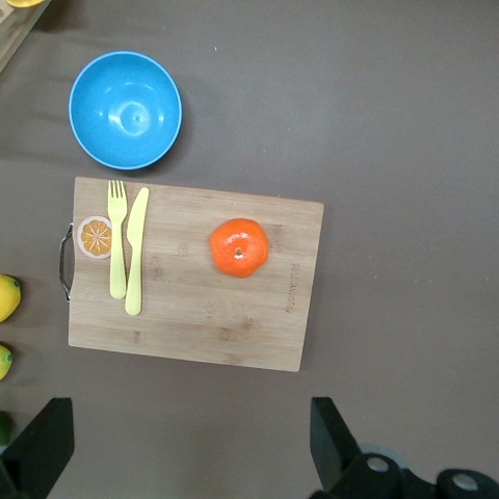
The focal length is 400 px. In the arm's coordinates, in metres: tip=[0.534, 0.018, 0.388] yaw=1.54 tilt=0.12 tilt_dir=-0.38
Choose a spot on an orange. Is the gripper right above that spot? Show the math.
Orange: pixel (239, 243)
Spot straight below the gripper: (221, 251)
Offset right in the picture ≈ 0.022 m
Offset up in the picture ≈ 0.010 m
Picture right, in the arm's axes = (cos(yaw), sin(yaw)) = (cos(1.54), sin(1.54)) = (0.031, 1.000)
Picture up, in the arm's axes = (-sin(yaw), cos(yaw)) = (-1.000, 0.031)
Move = offset right × picture right + offset up × picture up = 0.022 × (0.031, 1.000) + 0.010 × (-1.000, 0.031) = (-0.009, 0.022) m
Goal = tip + move = (0.534, 0.018) + (-0.009, 0.022) = (0.525, 0.040) m
Distance to move = √((-0.009)² + 0.022²) = 0.024 m
Lined up (within 0.02 m)? 0.024 ≥ 0.02, so no
